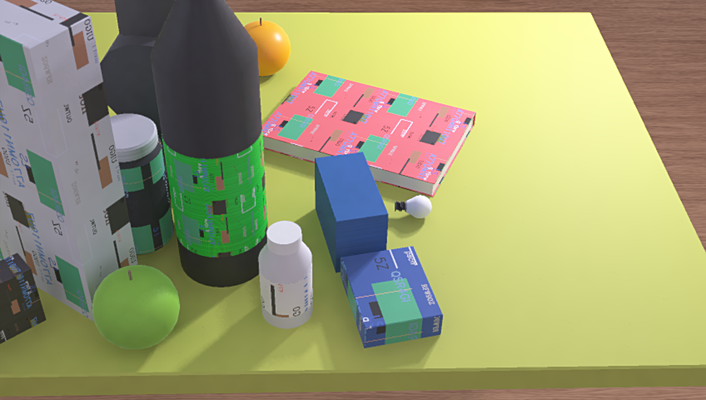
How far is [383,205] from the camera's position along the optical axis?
0.850 meters

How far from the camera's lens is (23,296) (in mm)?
788

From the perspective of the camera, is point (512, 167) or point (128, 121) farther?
point (512, 167)

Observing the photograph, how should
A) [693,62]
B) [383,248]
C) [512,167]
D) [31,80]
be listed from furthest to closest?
1. [693,62]
2. [512,167]
3. [383,248]
4. [31,80]

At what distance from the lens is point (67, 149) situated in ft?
2.299

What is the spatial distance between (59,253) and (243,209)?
0.165m

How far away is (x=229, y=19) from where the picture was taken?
0.712m

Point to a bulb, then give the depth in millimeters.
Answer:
(415,207), 924 millimeters

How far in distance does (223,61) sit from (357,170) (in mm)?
226

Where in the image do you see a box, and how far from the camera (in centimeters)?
[390, 297], 81.4 centimeters

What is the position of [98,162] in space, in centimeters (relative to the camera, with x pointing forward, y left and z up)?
(73.7, 20.9, 3.1)

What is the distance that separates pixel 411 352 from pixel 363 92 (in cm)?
39.0

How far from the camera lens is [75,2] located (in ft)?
9.803

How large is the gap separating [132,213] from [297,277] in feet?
0.596

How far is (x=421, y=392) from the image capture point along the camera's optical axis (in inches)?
70.37

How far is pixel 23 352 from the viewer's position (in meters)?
0.792

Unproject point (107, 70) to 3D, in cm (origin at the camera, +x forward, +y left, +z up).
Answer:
(86.7, 23.8, 12.5)

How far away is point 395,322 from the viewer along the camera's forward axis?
791 mm

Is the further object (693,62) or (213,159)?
(693,62)
